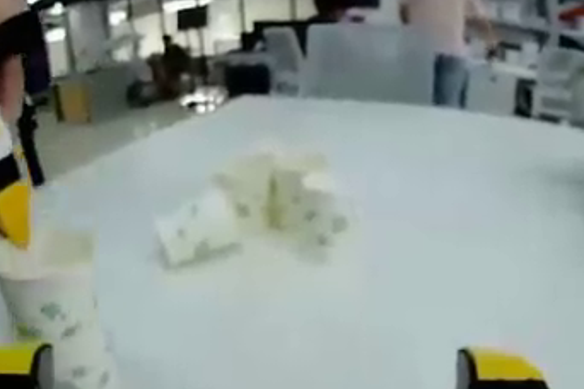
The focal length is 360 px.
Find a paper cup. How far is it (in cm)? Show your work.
Position in the image: (204, 229)
Opposite edges: (161, 243), (235, 212)
Size in the image = √((235 − 161)² + (243 − 212)²) = 80 px
Actual size ≈ 8.5 cm
Distance = focal length × actual size / size in the image = 360 × 8.5 / 80 = 38.2 cm
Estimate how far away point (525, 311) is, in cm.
25.1
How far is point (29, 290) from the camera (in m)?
0.165
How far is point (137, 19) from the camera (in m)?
5.608
